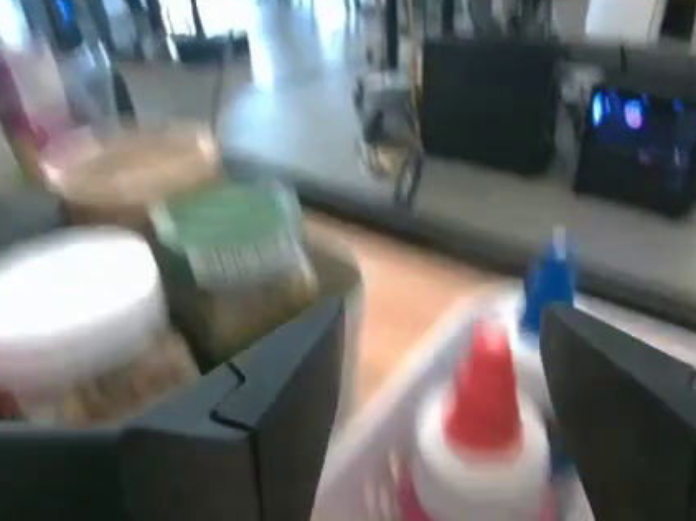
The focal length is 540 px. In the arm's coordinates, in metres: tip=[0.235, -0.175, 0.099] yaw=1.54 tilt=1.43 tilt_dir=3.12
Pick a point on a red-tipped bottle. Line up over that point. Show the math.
Red-tipped bottle: at (480, 406)
Going straight down, the gripper lands at: (451, 382)
Gap right in the picture: about 0.004 m
Gap up in the picture: about -0.014 m
Picture right, in the arm's axes = (cos(yaw), sin(yaw)) = (cos(1.54), sin(1.54)) = (0.031, 1.000)
Picture up, in the arm's axes = (-sin(yaw), cos(yaw)) = (-1.000, 0.031)
Move = gap right * picture right + gap up * picture up = 0.004 * (0.031, 1.000) + (-0.014) * (-1.000, 0.031) = (0.014, 0.004) m
New position = tip + move = (0.235, -0.175) + (0.014, 0.004) = (0.249, -0.171) m
Distance to move = sqrt(0.014^2 + 0.004^2) = 0.015 m
Already lined up (within 0.02 m)? 0.015 < 0.02, so yes
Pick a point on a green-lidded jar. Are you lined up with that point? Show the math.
Green-lidded jar: at (226, 249)
Going straight down, the gripper lands at: (451, 382)
Gap right in the picture: about -0.060 m
Gap up in the picture: about 0.042 m
Picture right, in the arm's axes = (cos(yaw), sin(yaw)) = (cos(1.54), sin(1.54)) = (0.031, 1.000)
Picture up, in the arm's axes = (-sin(yaw), cos(yaw)) = (-1.000, 0.031)
Move = gap right * picture right + gap up * picture up = -0.060 * (0.031, 1.000) + 0.042 * (-1.000, 0.031) = (-0.044, -0.059) m
New position = tip + move = (0.235, -0.175) + (-0.044, -0.059) = (0.191, -0.234) m
Distance to move = sqrt((-0.044)^2 + (-0.059)^2) = 0.074 m
Lined up (within 0.02 m)? 0.074 >= 0.02, so no
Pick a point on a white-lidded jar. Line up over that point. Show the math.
White-lidded jar: at (61, 323)
Going straight down, the gripper lands at: (451, 382)
Gap right in the picture: about -0.086 m
Gap up in the picture: about 0.006 m
Picture right, in the arm's axes = (cos(yaw), sin(yaw)) = (cos(1.54), sin(1.54)) = (0.031, 1.000)
Picture up, in the arm's axes = (-sin(yaw), cos(yaw)) = (-1.000, 0.031)
Move = gap right * picture right + gap up * picture up = -0.086 * (0.031, 1.000) + 0.006 * (-1.000, 0.031) = (-0.009, -0.086) m
New position = tip + move = (0.235, -0.175) + (-0.009, -0.086) = (0.226, -0.261) m
Distance to move = sqrt((-0.009)^2 + (-0.086)^2) = 0.086 m
Already lined up (within 0.02 m)? 0.086 >= 0.02, so no
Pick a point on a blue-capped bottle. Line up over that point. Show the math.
Blue-capped bottle: at (550, 277)
Going straight down, the gripper lands at: (451, 382)
Gap right in the picture: about 0.024 m
Gap up in the picture: about 0.021 m
Picture right, in the arm's axes = (cos(yaw), sin(yaw)) = (cos(1.54), sin(1.54)) = (0.031, 1.000)
Picture up, in the arm's axes = (-sin(yaw), cos(yaw)) = (-1.000, 0.031)
Move = gap right * picture right + gap up * picture up = 0.024 * (0.031, 1.000) + 0.021 * (-1.000, 0.031) = (-0.020, 0.025) m
New position = tip + move = (0.235, -0.175) + (-0.020, 0.025) = (0.215, -0.150) m
Distance to move = sqrt((-0.020)^2 + 0.025^2) = 0.032 m
Already lined up (within 0.02 m)? 0.032 >= 0.02, so no
